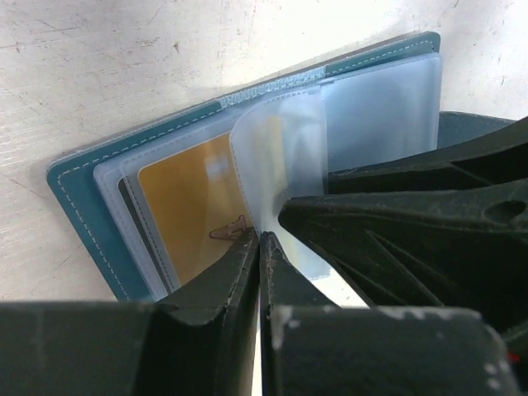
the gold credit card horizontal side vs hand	left
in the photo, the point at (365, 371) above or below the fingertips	below
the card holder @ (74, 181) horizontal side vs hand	left
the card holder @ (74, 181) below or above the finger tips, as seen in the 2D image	above
